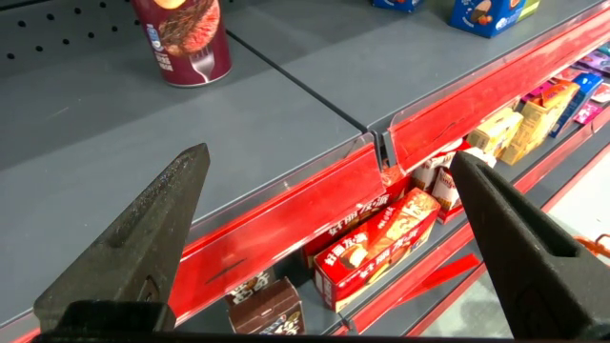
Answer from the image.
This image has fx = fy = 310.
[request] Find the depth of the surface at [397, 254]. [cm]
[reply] That's 56.6 centimeters.
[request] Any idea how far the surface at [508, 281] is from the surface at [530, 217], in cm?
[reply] About 1.9 centimeters, straight-line.
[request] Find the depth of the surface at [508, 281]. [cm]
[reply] Depth: 8.8 centimeters.
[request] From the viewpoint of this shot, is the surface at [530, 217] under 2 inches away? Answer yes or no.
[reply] no
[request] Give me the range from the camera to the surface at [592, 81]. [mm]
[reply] Maybe 683 millimeters.
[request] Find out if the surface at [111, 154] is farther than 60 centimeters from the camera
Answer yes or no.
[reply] no
